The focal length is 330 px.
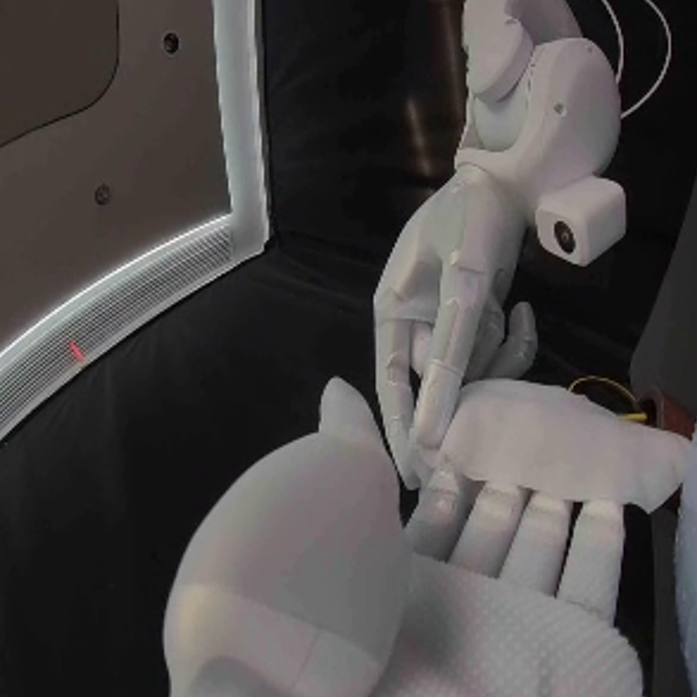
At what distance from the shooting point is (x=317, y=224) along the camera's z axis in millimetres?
1470

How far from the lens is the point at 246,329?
1087mm

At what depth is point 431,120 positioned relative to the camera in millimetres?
994

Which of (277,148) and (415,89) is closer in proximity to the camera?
(415,89)

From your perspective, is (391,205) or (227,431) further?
(391,205)

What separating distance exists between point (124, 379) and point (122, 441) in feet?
0.850

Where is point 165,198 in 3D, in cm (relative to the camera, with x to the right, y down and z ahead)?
(-73.6, -50.1, 116.5)

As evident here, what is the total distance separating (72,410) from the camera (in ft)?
2.777

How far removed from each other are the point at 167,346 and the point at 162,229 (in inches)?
16.82

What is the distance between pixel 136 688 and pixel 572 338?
1288 millimetres

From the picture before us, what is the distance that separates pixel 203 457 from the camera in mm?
699

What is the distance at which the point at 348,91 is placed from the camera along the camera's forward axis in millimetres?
1131

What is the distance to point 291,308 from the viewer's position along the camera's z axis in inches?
45.92

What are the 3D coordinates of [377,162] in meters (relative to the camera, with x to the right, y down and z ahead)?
(0.102, -0.571, 1.179)

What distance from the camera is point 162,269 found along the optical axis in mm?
1222

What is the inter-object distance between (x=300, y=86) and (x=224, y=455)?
4.024 ft

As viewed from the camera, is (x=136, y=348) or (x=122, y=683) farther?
(x=136, y=348)

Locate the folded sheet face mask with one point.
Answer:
(555, 446)
